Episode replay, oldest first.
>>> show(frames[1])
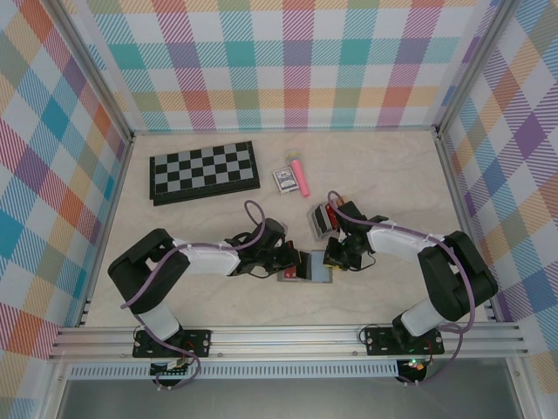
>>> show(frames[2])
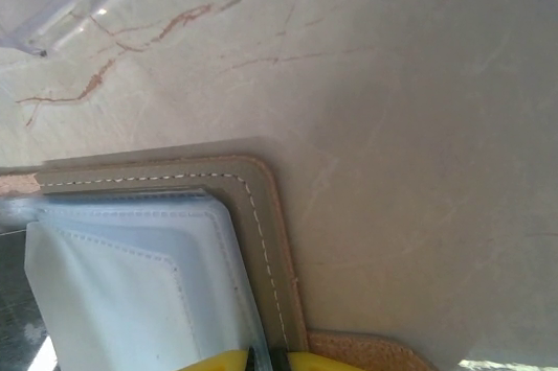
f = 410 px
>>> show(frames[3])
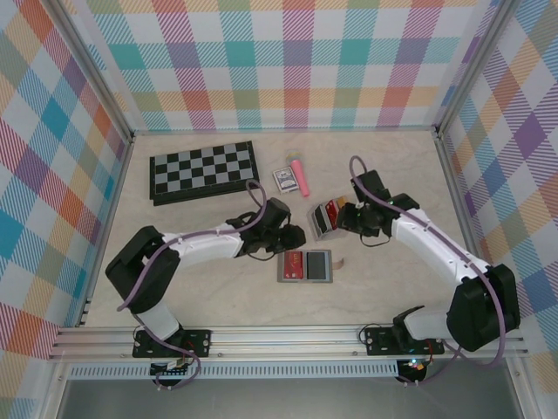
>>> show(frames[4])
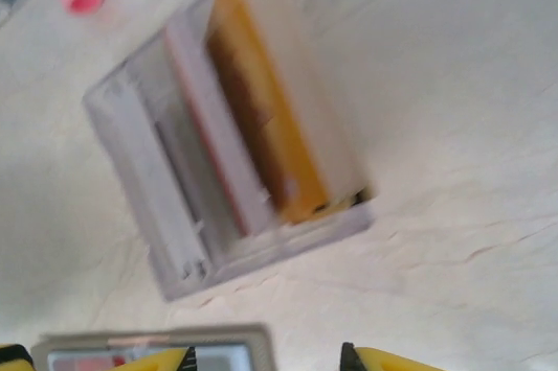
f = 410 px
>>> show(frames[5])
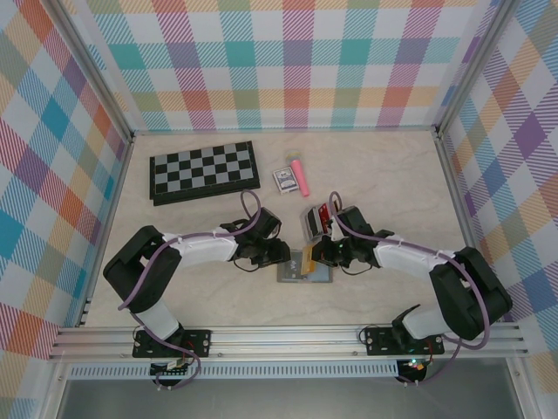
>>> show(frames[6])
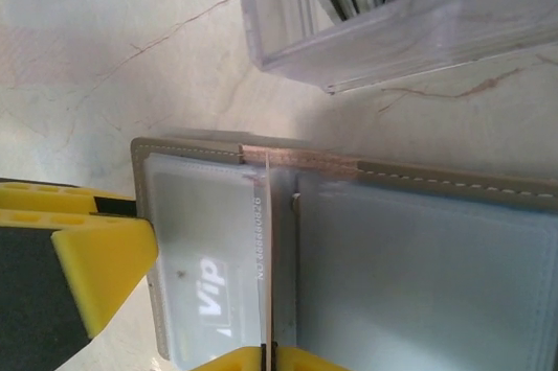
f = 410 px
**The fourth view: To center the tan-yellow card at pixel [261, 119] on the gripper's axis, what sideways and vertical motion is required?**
Left by 0.2 cm, up by 3.7 cm.

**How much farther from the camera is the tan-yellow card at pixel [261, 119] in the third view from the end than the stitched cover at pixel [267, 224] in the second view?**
7.5 cm.

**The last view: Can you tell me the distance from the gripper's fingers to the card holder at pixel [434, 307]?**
4.3 cm.

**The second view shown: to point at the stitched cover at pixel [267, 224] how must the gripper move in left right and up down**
Left by 0.0 cm, up by 3.7 cm.

